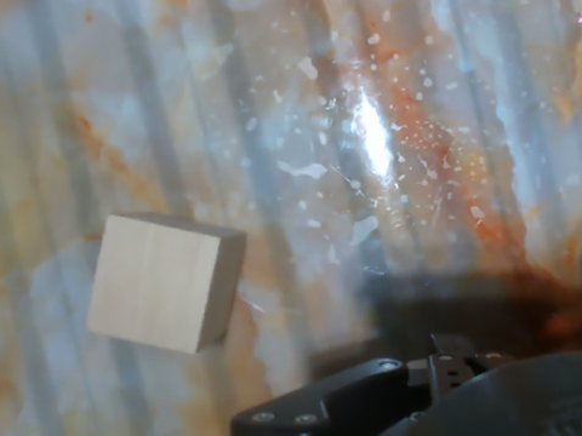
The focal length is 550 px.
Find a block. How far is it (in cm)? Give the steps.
Pixel: (171, 258)
Edge pixels: (97, 267), (233, 296)
Size in the image = sqrt((233 - 97)^2 + (296 - 267)^2) = 139 px
Real size ≈ 6.2 cm
Distance = focal length * real size / size in the image = 550 * 6.2 / 139 = 24.5 cm
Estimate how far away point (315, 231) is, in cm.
27.7
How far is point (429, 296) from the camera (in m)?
0.28
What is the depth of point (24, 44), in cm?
27.8
